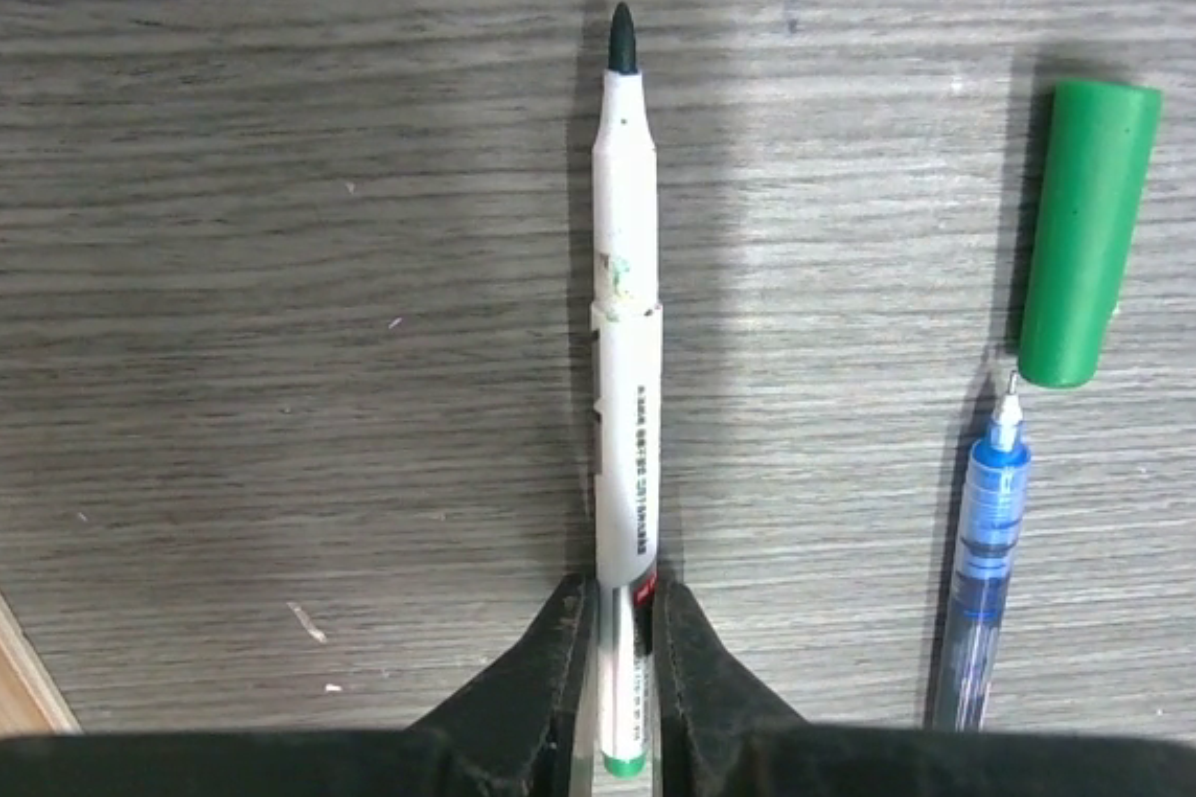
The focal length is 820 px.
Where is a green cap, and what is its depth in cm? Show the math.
Position in the image: (1100, 141)
Edge pixels: (1066, 385), (1110, 85)
Size in the image = √((1110 − 1066)² + (385 − 85)²) = 303 px
True size ≈ 4.0 cm
Depth = focal length × true size / size in the image = 820 × 4.0 / 303 = 10.8 cm
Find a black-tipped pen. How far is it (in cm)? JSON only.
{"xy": [622, 57], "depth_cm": 9.7}
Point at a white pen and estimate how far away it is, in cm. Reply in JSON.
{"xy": [626, 312], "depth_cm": 11.3}
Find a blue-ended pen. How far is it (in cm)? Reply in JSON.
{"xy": [998, 459], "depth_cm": 12.9}
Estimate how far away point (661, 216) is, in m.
0.112
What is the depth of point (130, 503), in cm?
13.3
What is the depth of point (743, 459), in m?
0.135
